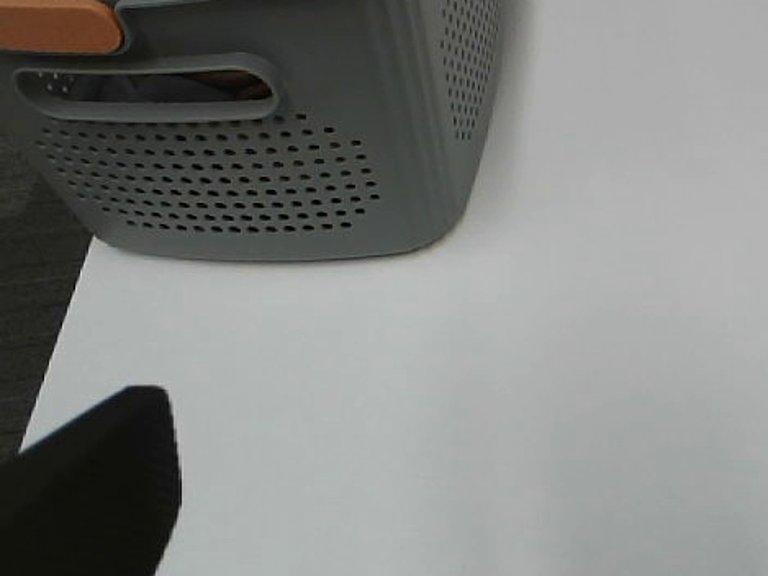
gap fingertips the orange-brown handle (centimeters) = 29.0
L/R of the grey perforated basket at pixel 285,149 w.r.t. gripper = left
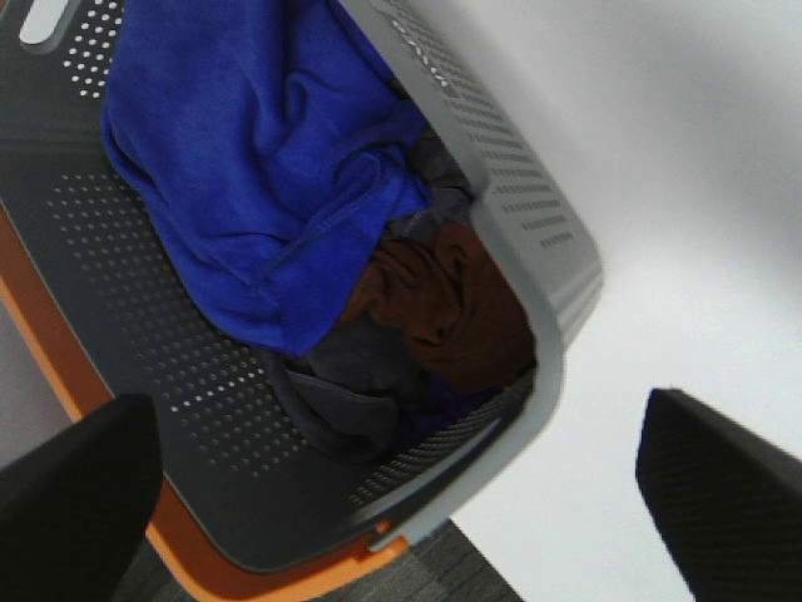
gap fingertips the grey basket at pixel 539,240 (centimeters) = 18.5
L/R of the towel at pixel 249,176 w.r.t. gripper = left
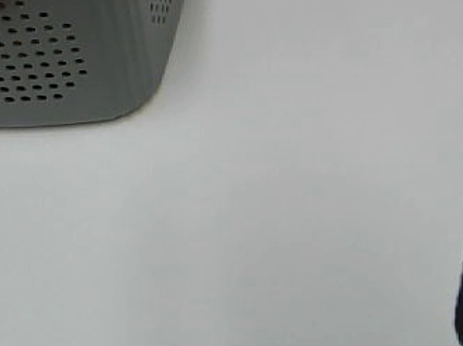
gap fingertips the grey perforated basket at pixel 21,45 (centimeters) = 29.7
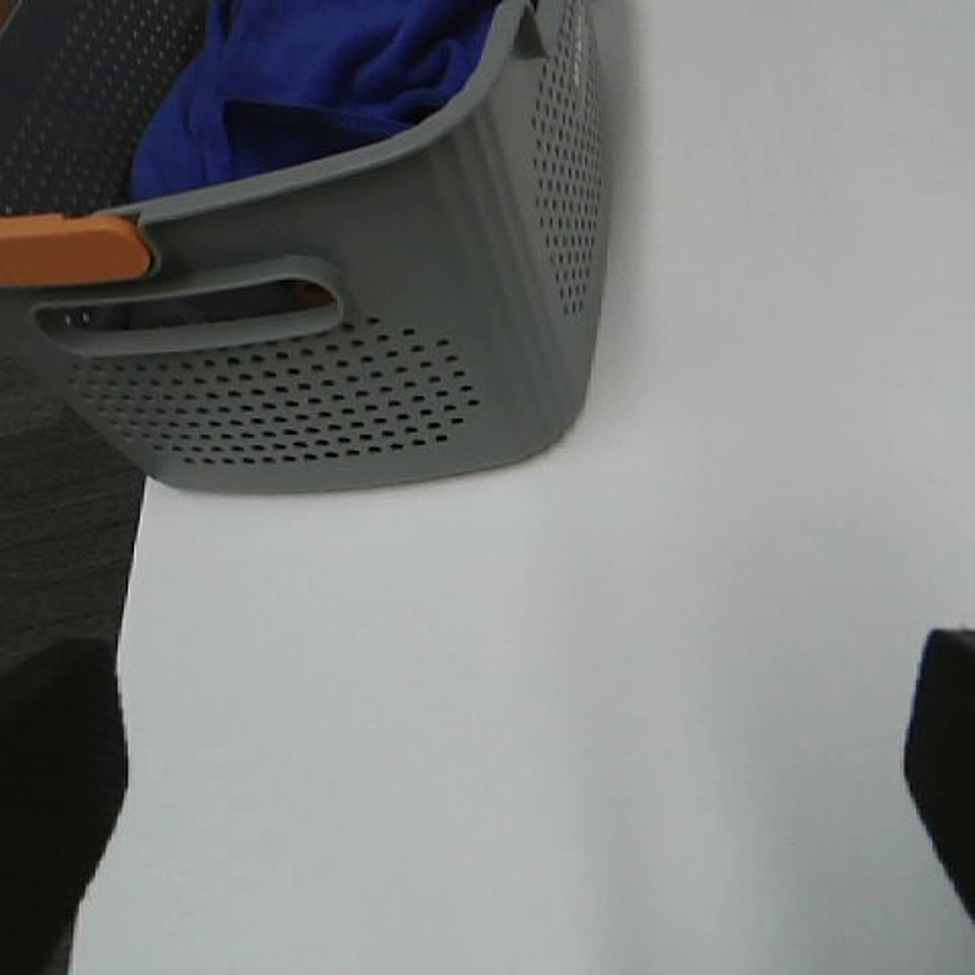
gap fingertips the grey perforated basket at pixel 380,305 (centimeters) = 25.8
